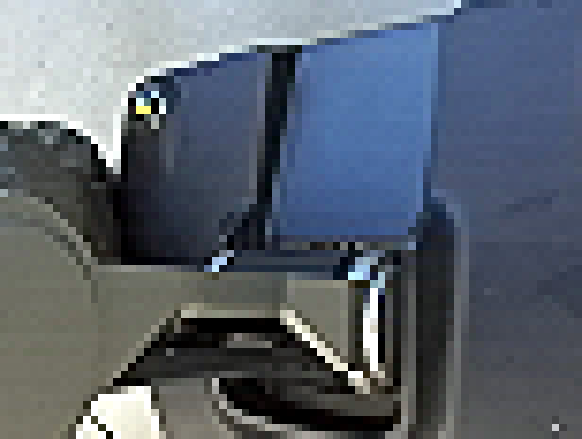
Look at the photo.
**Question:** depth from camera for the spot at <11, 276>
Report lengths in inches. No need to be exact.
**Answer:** 11 inches

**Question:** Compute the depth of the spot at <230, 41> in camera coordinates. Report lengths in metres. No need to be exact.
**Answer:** 1.09 metres

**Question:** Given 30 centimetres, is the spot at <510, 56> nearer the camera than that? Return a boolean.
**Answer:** False

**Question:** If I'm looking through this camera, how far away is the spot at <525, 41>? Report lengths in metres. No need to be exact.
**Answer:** 0.61 metres

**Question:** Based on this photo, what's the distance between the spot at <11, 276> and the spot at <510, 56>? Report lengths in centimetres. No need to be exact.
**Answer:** 48 centimetres

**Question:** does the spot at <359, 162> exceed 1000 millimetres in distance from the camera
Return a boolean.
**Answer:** False

